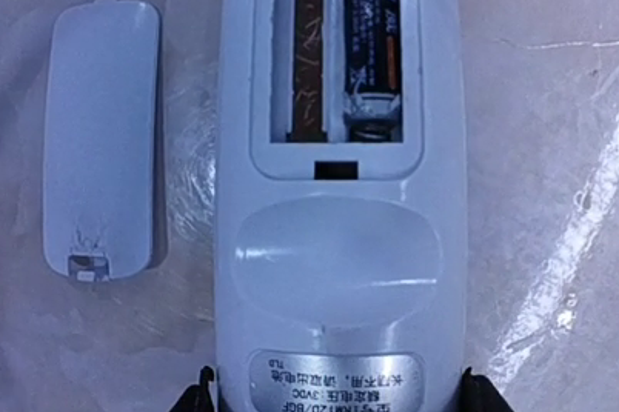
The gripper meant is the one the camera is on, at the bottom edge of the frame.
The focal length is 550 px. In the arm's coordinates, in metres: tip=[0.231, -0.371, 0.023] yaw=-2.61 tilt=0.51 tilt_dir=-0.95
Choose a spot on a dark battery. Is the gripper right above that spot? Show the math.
Dark battery: at (373, 13)
Going straight down, the gripper lands at: (334, 406)
Offset right in the image ≈ 0.008 m
Offset up in the image ≈ 0.071 m
Image right, in the arm's axes = (cos(yaw), sin(yaw)) = (cos(-2.61), sin(-2.61)) = (-0.862, -0.507)
Image up, in the arm's axes = (-sin(yaw), cos(yaw)) = (0.507, -0.862)
Move = offset right × image right + offset up × image up = 0.008 × (-0.862, -0.507) + 0.071 × (0.507, -0.862) = (0.029, -0.065) m
Target = tip + move = (0.231, -0.371) + (0.029, -0.065) = (0.260, -0.436) m
Distance to move = √(0.029² + (-0.065)²) = 0.071 m
Lined up (within 0.02 m)? 0.071 ≥ 0.02, so no
